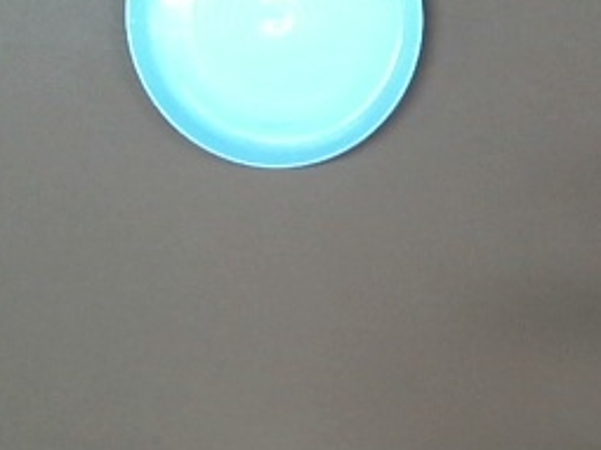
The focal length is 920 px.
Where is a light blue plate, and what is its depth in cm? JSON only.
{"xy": [274, 8], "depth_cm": 57.7}
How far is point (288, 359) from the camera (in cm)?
61.9
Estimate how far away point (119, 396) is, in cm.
62.5
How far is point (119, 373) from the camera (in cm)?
62.3
